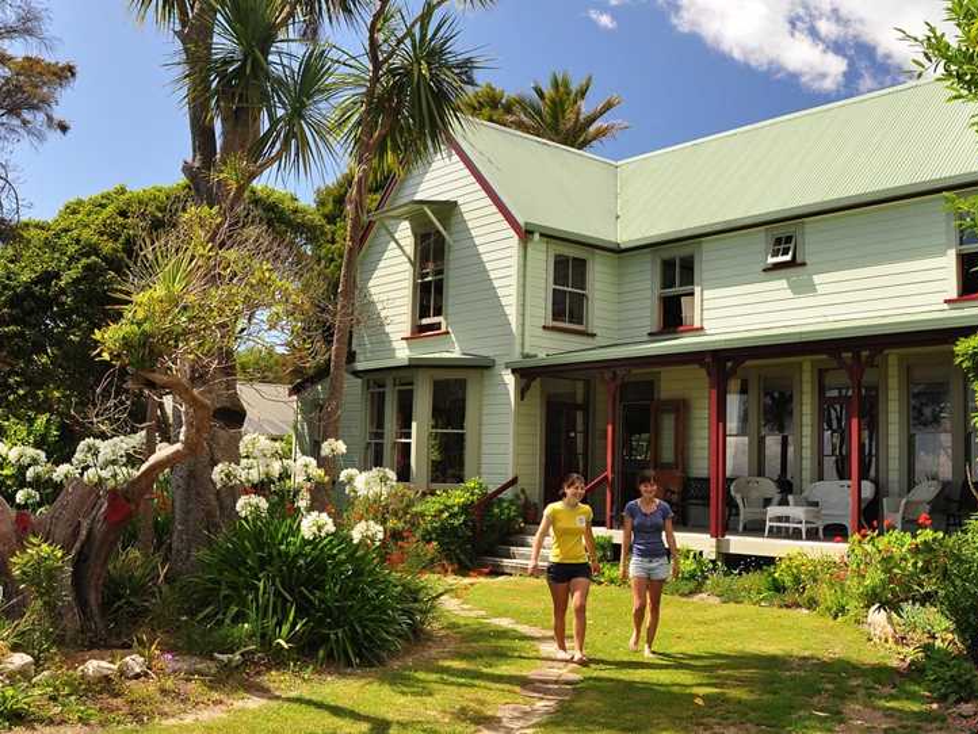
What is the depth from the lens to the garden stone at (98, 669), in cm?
723.8
